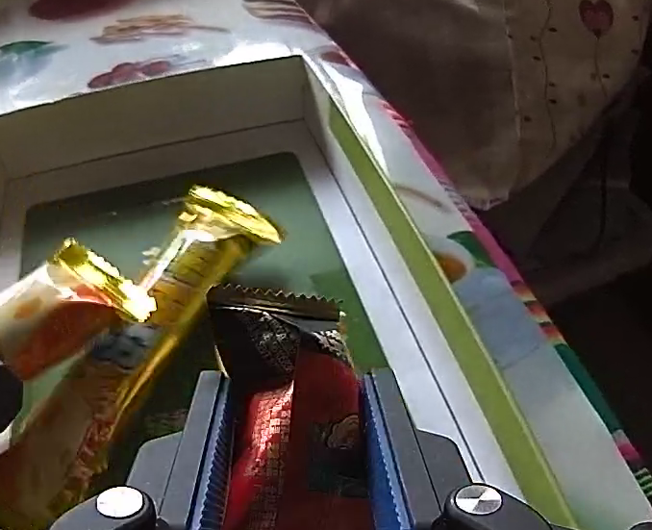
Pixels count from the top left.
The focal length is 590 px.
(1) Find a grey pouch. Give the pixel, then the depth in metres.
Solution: Grey pouch not found.
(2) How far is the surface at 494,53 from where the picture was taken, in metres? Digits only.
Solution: 0.555
